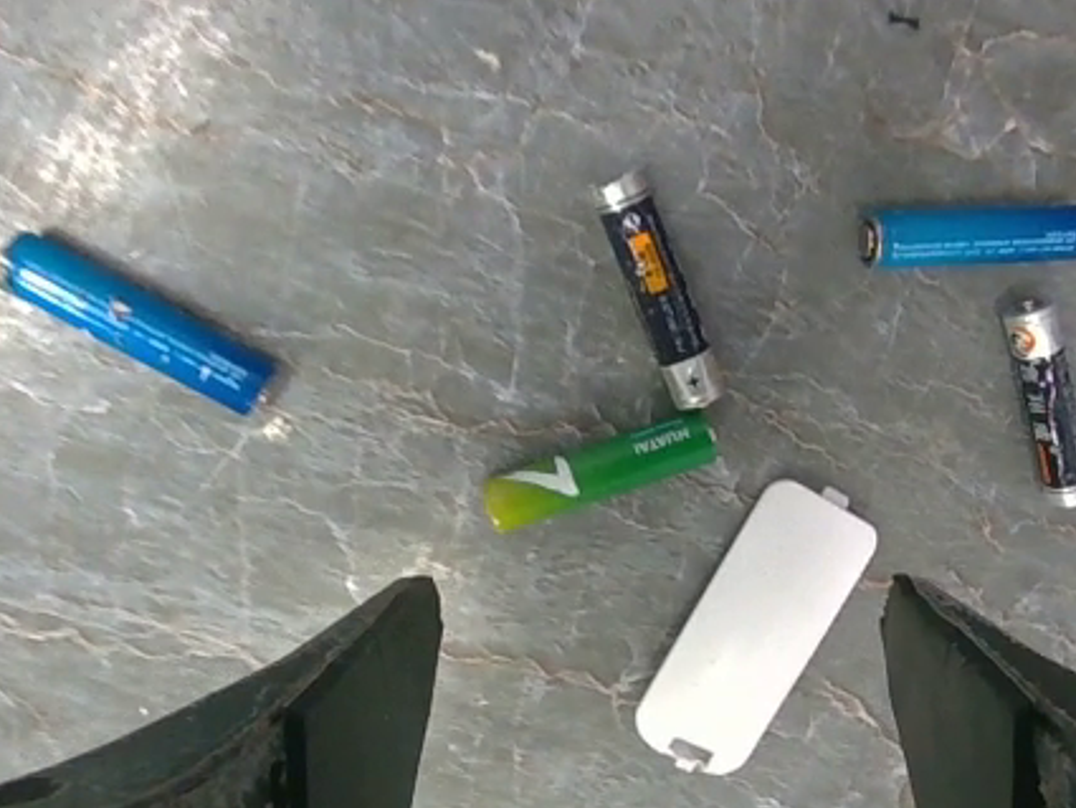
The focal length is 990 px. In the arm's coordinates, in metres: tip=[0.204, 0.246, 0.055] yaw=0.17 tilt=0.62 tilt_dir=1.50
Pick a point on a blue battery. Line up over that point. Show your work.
Blue battery: pixel (49, 272)
Where the gripper would land: (617, 506)
Offset right in the image ≈ -0.089 m
Offset up in the image ≈ 0.048 m
Image right, in the arm's axes = (cos(yaw), sin(yaw)) = (cos(0.17), sin(0.17)) = (0.986, 0.169)
Image up, in the arm's axes = (-sin(yaw), cos(yaw)) = (-0.169, 0.986)
Move = offset right × image right + offset up × image up = -0.089 × (0.986, 0.169) + 0.048 × (-0.169, 0.986) = (-0.096, 0.032) m
Target = tip + move = (0.204, 0.246) + (-0.096, 0.032) = (0.108, 0.278) m
Distance to move = √((-0.096)² + 0.032²) = 0.101 m
Lined up before moving (within 0.02 m)? 0.101 ≥ 0.02, so no
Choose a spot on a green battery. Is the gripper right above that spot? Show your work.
Green battery: pixel (543, 487)
Where the gripper would land: (617, 506)
Offset right in the image ≈ -0.014 m
Offset up in the image ≈ 0.007 m
Image right, in the arm's axes = (cos(yaw), sin(yaw)) = (cos(0.17), sin(0.17)) = (0.986, 0.169)
Image up, in the arm's axes = (-sin(yaw), cos(yaw)) = (-0.169, 0.986)
Move = offset right × image right + offset up × image up = -0.014 × (0.986, 0.169) + 0.007 × (-0.169, 0.986) = (-0.015, 0.005) m
Target = tip + move = (0.204, 0.246) + (-0.015, 0.005) = (0.189, 0.251) m
Distance to move = √((-0.015)² + 0.005²) = 0.016 m
Lined up (within 0.02 m)? 0.016 < 0.02, so yes
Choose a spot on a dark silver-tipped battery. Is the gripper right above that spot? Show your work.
Dark silver-tipped battery: pixel (634, 226)
Where the gripper would land: (617, 506)
Offset right in the image ≈ 0.003 m
Offset up in the image ≈ 0.053 m
Image right, in the arm's axes = (cos(yaw), sin(yaw)) = (cos(0.17), sin(0.17)) = (0.986, 0.169)
Image up, in the arm's axes = (-sin(yaw), cos(yaw)) = (-0.169, 0.986)
Move = offset right × image right + offset up × image up = 0.003 × (0.986, 0.169) + 0.053 × (-0.169, 0.986) = (-0.006, 0.053) m
Target = tip + move = (0.204, 0.246) + (-0.006, 0.053) = (0.198, 0.299) m
Distance to move = √((-0.006)² + 0.053²) = 0.053 m
Lined up (within 0.02 m)? 0.053 ≥ 0.02, so no
